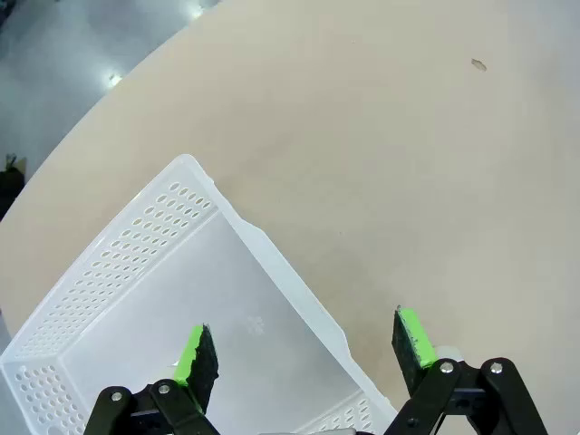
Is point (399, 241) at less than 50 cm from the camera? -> yes
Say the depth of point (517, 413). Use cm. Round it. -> about 6 cm
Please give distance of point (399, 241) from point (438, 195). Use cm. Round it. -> about 5 cm
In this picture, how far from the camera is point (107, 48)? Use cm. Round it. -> about 141 cm
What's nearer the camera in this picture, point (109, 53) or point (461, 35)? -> point (461, 35)
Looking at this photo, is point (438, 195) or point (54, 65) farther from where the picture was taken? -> point (54, 65)
